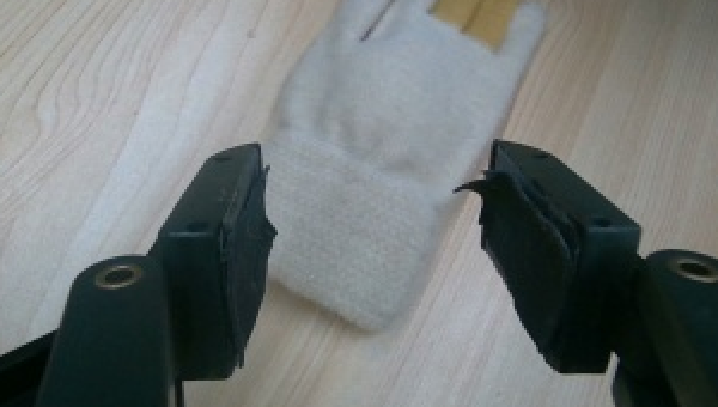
> depth from camera for the cuff at pixel column 362, row 231
19 cm
> distance from camera to pixel column 539, row 293?
9 cm
> I want to know how far pixel column 262, row 132 is from the camera.
21 cm
> In this picture, how far from the camera is pixel column 520, row 87?
24 cm
> From this vantage point, how far off is pixel column 17, row 132?
19 cm
> How far away from the viewer does pixel column 436, row 322 sit?
20 cm
> Please identify which of pixel column 645, row 41 and pixel column 499, row 87 is nearest the camera.
pixel column 499, row 87
